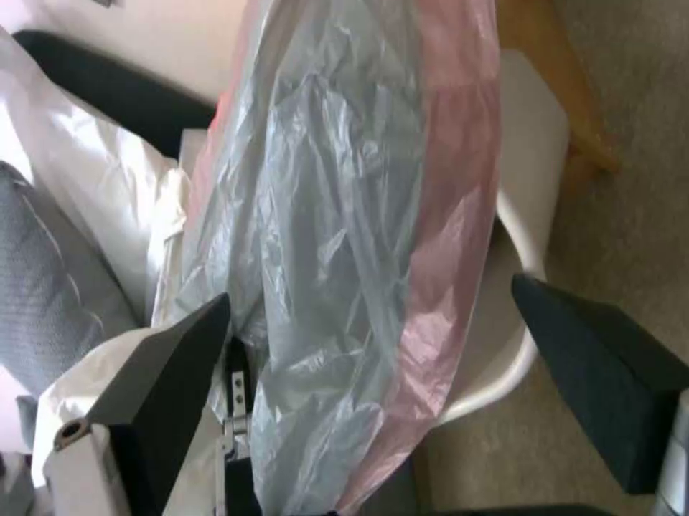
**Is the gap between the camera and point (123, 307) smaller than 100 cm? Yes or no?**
yes

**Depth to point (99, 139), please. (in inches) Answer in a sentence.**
Along the camera's viewing axis, point (99, 139) is 25.3 in out.

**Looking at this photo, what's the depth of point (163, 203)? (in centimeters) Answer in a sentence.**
Measured from the camera, point (163, 203) is 65.0 cm away.

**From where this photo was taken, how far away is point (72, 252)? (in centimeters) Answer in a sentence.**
The range from the camera to point (72, 252) is 61.2 cm.

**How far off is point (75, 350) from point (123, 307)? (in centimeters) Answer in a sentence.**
A straight line from point (123, 307) to point (75, 350) would be 9.7 cm long.

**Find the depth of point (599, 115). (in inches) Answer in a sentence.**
Point (599, 115) appears at a camera distance of 20.9 in.

